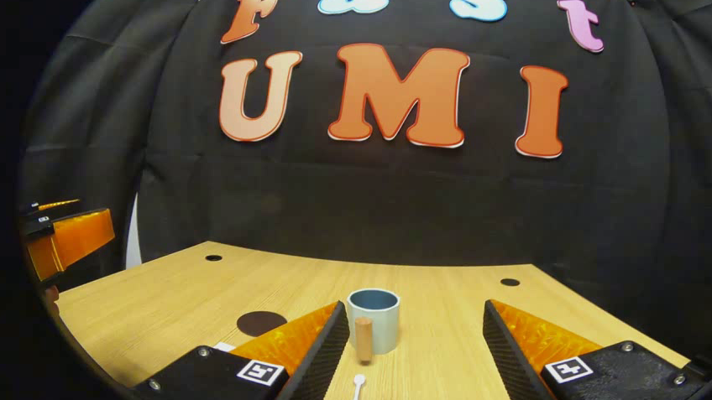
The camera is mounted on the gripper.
camera-to-point at (529, 178) distance	62.5 cm.
deeper of the point at (437, 100) and the point at (248, 147)	The point at (248, 147).
measured depth of the point at (367, 364)	31.0 cm.
depth reading for the point at (289, 160)	73.9 cm.
the point at (200, 95) observed depth	73.4 cm.
the point at (573, 274) camera depth	65.8 cm.
estimated 3D distance, the point at (289, 160) to the point at (437, 100)	44.2 cm.
